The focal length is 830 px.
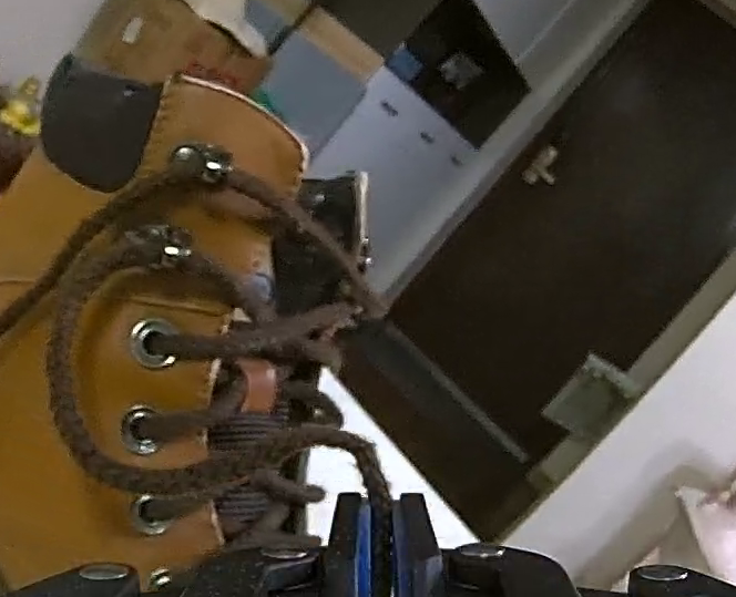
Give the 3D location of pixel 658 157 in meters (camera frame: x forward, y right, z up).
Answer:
(3.743, 1.370, 0.668)

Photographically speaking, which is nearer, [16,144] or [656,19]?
[16,144]

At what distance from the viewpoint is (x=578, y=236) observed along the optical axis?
3835 millimetres

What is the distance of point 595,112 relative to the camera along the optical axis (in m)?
3.865

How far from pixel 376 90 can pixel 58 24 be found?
3.683ft

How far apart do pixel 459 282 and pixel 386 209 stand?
0.688m

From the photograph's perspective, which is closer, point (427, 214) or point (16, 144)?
point (16, 144)

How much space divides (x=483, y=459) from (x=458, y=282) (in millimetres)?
919

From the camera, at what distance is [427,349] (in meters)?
3.972

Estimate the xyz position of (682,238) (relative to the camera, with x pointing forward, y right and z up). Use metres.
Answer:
(3.673, 1.451, 0.281)

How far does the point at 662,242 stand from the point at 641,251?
111 millimetres

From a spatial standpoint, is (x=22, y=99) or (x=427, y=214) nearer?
(x=22, y=99)

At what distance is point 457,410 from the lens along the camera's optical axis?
372.5 cm

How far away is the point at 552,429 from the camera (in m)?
3.745

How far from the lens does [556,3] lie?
3.342 metres

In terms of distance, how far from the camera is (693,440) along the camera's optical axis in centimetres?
205.8

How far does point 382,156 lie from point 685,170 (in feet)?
5.052

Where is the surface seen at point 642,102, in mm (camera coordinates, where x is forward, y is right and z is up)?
(3790, 1314, 945)

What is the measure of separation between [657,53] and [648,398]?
2.309 m

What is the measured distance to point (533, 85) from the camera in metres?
3.856

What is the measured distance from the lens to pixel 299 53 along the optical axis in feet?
8.670
